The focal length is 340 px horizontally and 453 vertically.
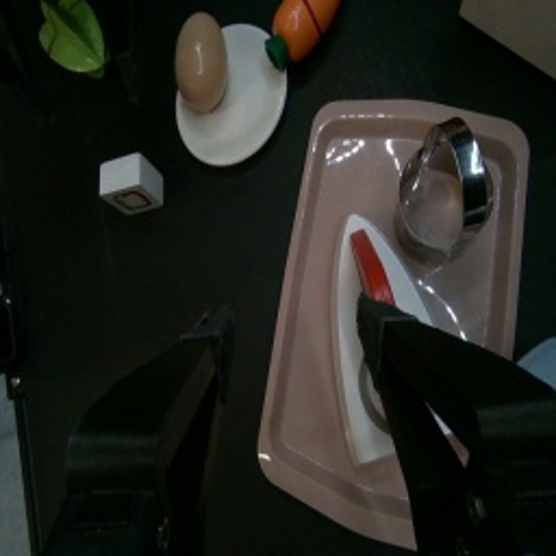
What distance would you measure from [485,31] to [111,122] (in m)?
0.418

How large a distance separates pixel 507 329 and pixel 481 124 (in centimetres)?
13.3

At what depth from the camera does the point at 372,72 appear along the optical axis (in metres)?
0.343

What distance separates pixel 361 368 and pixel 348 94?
8.16 inches

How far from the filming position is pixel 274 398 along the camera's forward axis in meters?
0.297

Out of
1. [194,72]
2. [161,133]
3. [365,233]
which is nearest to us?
[365,233]

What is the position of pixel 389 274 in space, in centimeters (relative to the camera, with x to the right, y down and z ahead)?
(8.8, -0.3, 26.8)

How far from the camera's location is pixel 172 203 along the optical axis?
377 millimetres

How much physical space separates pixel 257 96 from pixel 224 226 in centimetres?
11.1

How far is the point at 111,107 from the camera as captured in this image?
16.96 inches

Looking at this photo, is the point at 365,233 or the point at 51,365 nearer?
the point at 365,233

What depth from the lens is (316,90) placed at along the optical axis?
35.6cm

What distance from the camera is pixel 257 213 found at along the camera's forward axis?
0.347m

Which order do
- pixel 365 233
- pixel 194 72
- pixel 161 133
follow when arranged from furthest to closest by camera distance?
pixel 161 133, pixel 194 72, pixel 365 233

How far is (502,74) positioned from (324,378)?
26.4 cm

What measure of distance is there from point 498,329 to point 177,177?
0.330m

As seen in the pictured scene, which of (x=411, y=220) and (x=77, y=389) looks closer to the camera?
(x=411, y=220)

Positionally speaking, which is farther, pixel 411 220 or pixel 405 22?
pixel 405 22

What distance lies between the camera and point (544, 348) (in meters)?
0.204

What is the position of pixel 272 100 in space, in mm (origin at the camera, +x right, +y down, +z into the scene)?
(-5, -139, 354)

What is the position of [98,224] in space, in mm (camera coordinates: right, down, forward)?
(-211, -48, 400)

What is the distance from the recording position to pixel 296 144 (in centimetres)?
35.1

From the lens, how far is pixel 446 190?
0.238m
